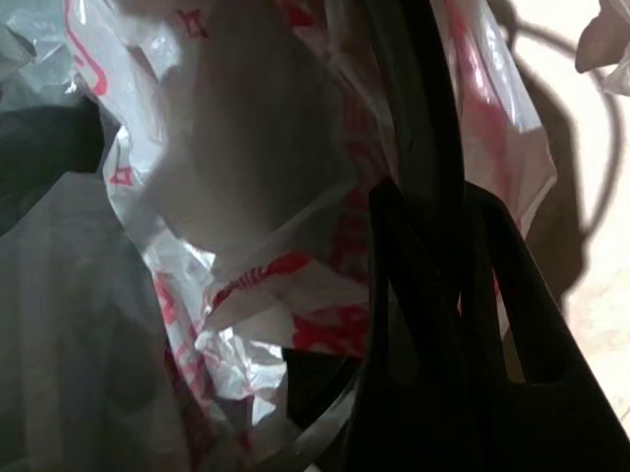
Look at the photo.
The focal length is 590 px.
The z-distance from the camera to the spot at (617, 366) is 490 millimeters.
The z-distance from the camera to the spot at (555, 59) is 373 millimeters.
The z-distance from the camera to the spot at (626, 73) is 308 millimeters.
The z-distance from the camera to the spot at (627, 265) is 443 millimeters.
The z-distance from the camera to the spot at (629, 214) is 422 millimeters.
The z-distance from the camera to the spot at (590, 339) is 479 millimeters.
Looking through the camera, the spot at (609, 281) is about 451 millimeters away.
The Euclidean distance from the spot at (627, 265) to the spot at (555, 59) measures 182 millimeters.
